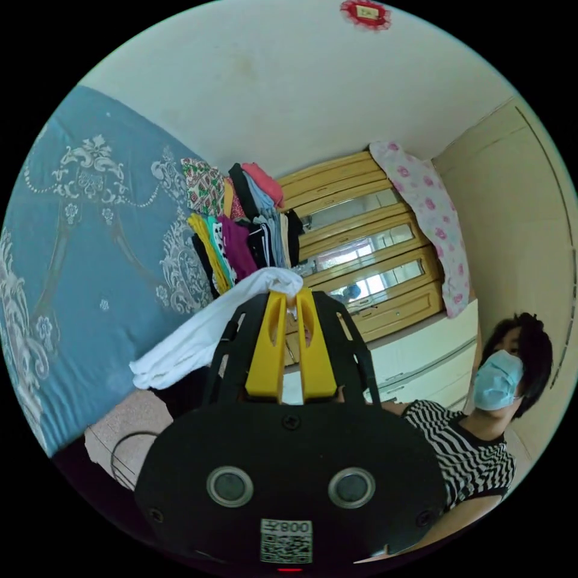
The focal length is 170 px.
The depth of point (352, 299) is 178 cm.
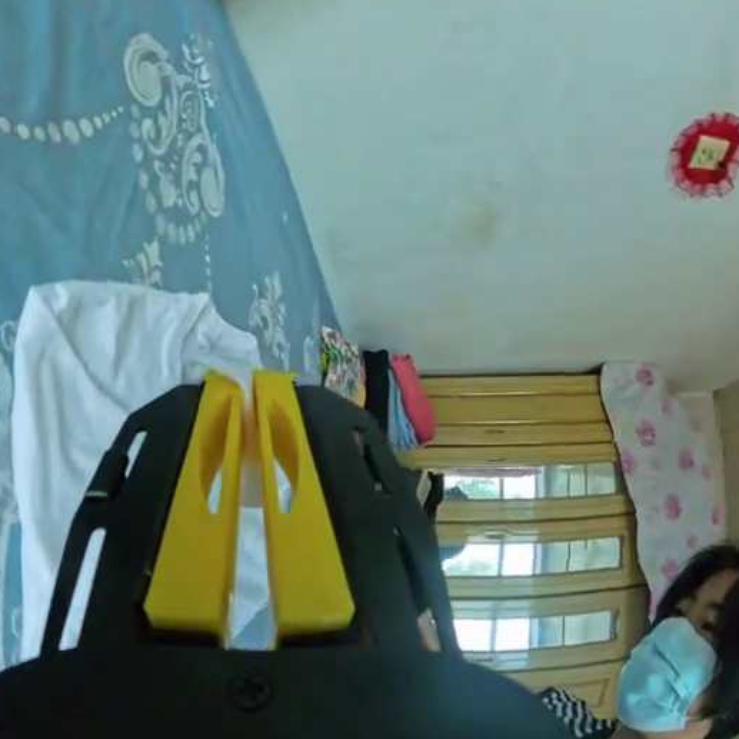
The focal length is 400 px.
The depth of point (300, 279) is 110 cm.
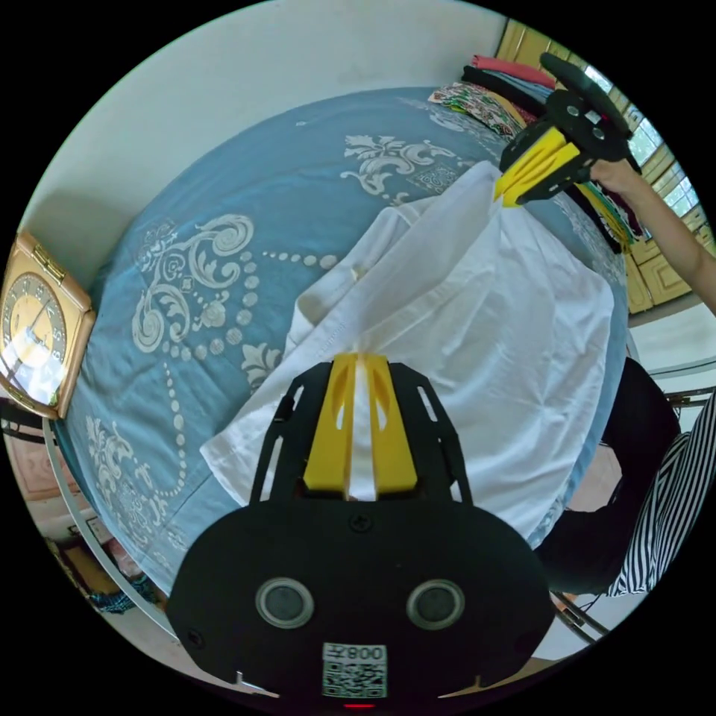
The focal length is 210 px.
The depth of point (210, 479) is 22 cm.
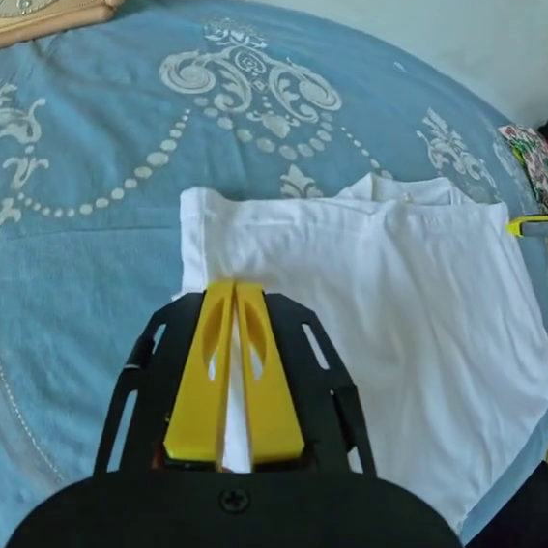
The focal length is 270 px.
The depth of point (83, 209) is 22 cm.
